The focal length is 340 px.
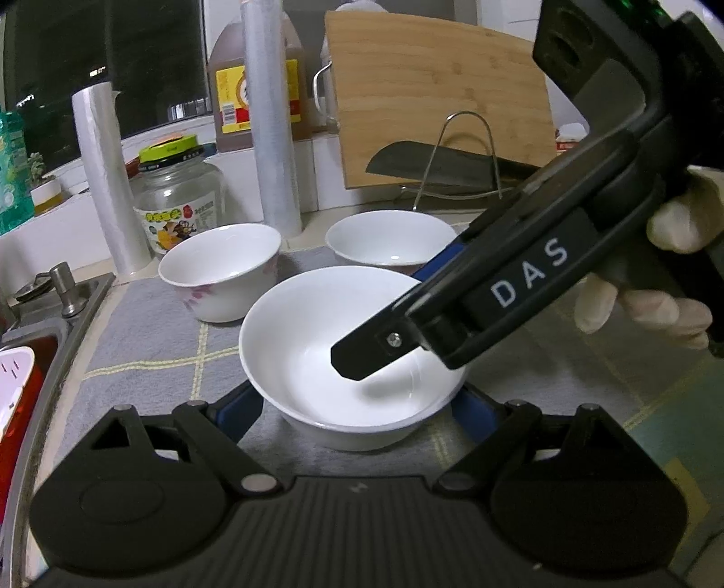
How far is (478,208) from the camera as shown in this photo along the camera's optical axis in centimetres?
46.8

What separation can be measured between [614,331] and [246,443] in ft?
0.972

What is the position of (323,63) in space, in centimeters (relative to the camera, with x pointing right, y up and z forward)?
(-5.2, 36.0, 41.2)

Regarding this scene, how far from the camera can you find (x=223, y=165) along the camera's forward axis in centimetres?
40.0

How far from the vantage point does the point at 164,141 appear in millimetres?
287

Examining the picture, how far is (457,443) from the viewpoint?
0.168m

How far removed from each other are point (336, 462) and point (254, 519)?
0.125 meters

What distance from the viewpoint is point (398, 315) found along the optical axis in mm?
101

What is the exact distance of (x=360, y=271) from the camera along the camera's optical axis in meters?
0.201

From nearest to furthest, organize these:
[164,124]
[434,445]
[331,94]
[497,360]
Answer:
[434,445]
[497,360]
[331,94]
[164,124]

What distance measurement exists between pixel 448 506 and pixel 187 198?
1.190 feet

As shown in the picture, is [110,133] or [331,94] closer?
[110,133]

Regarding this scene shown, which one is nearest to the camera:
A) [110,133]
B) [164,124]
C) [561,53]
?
[561,53]

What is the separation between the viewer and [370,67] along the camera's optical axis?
0.343 m

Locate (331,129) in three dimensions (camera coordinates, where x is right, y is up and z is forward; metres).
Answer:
(-0.039, 0.254, 0.448)

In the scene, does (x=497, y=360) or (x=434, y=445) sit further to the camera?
(x=497, y=360)

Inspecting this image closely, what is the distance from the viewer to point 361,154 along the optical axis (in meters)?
0.370

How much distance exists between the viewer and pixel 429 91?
36.7 cm

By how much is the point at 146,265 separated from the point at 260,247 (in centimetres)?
20.0

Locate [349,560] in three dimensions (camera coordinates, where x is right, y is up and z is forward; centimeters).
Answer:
(-0.1, -3.7, 3.9)

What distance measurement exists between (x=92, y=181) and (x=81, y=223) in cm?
13.1

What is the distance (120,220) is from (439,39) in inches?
18.77
